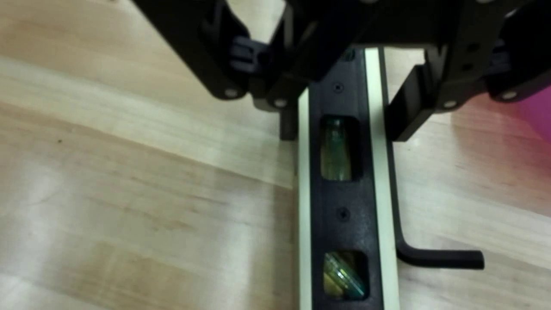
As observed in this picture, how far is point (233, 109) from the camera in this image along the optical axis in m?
0.16

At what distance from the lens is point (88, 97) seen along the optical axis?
0.529 feet

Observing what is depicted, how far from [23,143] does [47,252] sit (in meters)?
0.06

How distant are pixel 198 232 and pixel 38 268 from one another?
0.219 feet

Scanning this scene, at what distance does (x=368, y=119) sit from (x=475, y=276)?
0.278 feet

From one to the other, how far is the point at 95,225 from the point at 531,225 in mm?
202

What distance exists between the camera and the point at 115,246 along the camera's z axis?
0.453 feet

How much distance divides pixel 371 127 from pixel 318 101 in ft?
0.08

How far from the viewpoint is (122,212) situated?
14.3cm

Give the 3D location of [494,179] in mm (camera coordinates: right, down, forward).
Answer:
(108, 11, 158)

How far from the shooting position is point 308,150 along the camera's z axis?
0.13 meters

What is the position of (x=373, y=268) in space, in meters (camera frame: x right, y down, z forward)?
(0.035, 0.041, 0.116)

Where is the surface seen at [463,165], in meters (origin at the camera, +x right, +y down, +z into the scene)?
(0.094, 0.004, 0.160)

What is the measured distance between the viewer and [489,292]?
0.455 feet

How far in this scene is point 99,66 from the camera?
16.8 cm

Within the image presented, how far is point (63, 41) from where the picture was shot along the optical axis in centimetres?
17.1

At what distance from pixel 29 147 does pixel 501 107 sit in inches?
9.56

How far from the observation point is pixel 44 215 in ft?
0.46
